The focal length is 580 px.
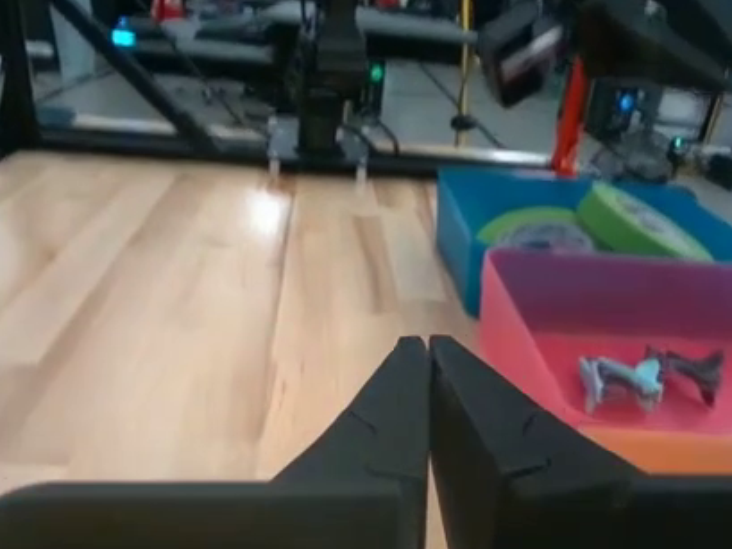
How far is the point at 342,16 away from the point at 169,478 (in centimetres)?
53.2

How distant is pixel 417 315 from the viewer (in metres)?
0.448

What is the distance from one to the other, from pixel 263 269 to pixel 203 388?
16.0 centimetres

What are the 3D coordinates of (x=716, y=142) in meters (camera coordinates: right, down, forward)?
(2.872, -1.083, 4.640)

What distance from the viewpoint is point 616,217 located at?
46.0cm

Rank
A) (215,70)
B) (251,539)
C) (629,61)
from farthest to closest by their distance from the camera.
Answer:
(215,70) > (629,61) > (251,539)

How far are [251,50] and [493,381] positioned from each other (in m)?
1.247

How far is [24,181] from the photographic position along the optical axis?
0.615m

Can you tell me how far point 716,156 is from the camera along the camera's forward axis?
4.150 metres

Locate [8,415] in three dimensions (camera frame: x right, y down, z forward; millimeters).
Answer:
(-191, 75, 313)

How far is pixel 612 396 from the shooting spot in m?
0.370

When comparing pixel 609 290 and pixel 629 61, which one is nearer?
pixel 629 61

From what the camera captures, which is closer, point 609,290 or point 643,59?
point 643,59

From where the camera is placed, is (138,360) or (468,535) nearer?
(468,535)

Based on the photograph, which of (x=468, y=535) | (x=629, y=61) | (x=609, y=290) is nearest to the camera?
(x=468, y=535)

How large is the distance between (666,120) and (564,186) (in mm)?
5163

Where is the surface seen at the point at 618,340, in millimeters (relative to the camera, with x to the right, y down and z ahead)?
(192, 50, 436)

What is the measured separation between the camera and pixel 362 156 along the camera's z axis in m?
0.735

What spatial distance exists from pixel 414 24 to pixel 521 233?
35.82 inches

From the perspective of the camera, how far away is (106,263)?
473mm

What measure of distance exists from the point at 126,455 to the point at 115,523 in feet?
0.958

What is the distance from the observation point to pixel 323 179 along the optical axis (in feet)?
2.329

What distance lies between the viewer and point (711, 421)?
364 millimetres
